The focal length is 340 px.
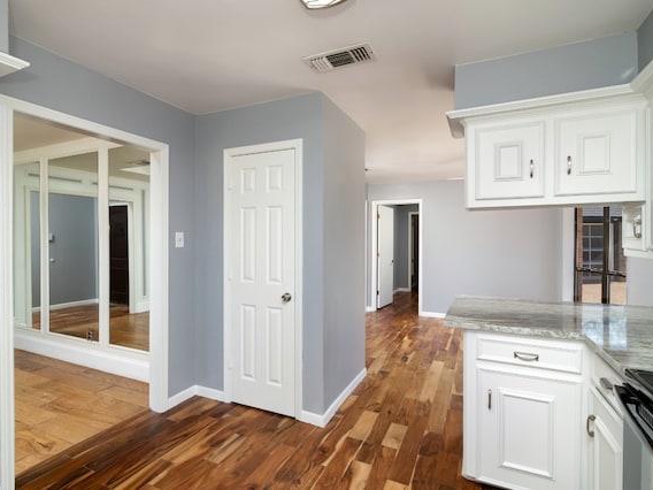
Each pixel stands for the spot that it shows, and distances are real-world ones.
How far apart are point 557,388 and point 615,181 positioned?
43.3 inches

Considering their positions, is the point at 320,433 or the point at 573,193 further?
the point at 320,433

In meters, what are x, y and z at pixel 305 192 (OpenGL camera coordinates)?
(-0.16, 0.40, -2.57)

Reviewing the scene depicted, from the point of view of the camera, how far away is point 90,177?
3531 mm

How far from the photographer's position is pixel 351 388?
3050mm

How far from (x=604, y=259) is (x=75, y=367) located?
5342 millimetres

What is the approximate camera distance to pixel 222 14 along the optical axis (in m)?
1.66

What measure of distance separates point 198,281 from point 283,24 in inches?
83.9

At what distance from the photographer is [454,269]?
5.76 meters

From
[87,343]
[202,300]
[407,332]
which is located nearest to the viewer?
[202,300]

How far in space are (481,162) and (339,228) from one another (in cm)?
120

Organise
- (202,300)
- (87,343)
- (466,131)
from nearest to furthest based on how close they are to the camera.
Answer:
(466,131), (202,300), (87,343)

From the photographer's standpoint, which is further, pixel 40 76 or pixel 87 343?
pixel 87 343

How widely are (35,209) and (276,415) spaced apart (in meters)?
3.67

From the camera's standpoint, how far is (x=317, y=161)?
251cm

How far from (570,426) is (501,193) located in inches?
48.6

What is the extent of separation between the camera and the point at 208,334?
2.96 meters

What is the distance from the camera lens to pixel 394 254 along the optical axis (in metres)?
8.28

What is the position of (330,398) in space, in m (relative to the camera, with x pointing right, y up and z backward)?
(0.03, -1.21, -2.64)

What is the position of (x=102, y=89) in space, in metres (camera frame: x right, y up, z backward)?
(-1.50, 1.04, -2.26)

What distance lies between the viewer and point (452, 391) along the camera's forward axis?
3.07 meters

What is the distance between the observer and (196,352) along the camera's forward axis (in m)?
2.98

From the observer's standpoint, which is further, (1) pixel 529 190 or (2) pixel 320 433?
(2) pixel 320 433
